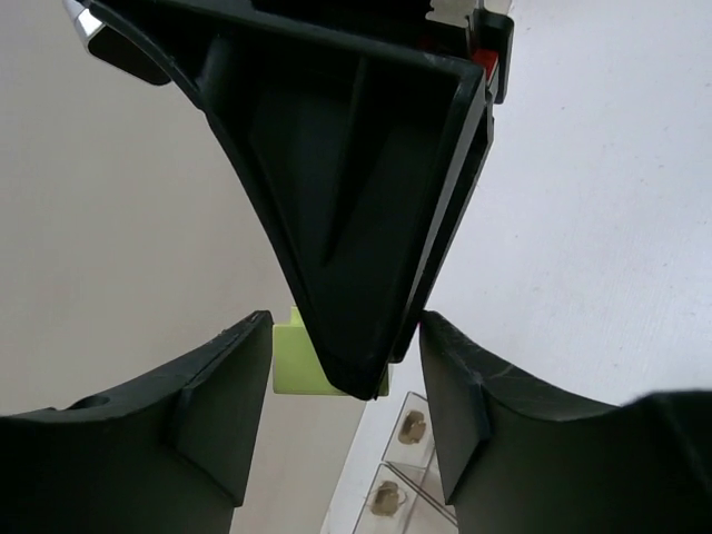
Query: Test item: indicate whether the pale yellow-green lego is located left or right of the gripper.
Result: left
